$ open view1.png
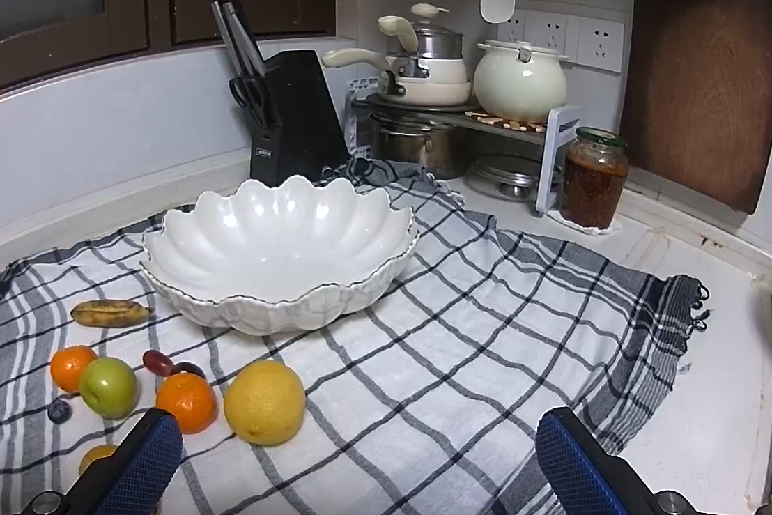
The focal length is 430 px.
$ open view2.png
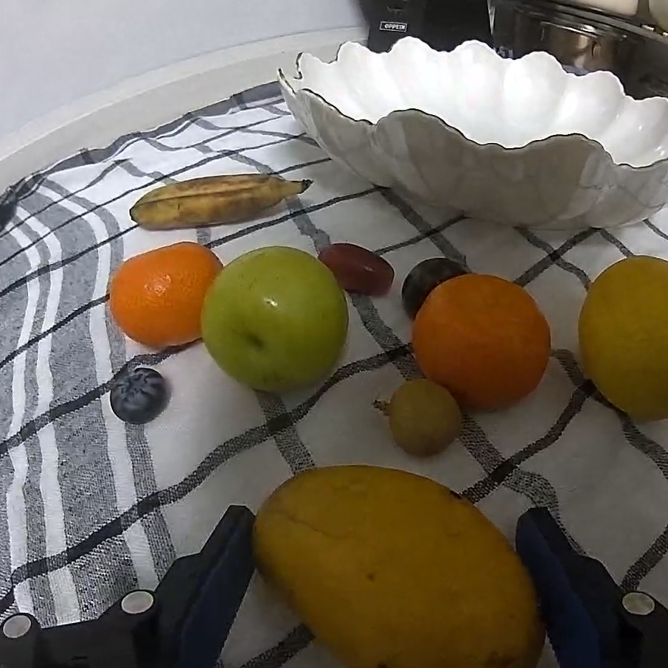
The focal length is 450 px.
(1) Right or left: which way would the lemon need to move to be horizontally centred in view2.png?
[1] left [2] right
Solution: 1
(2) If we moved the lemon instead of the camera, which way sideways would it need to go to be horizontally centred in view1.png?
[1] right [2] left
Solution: 1
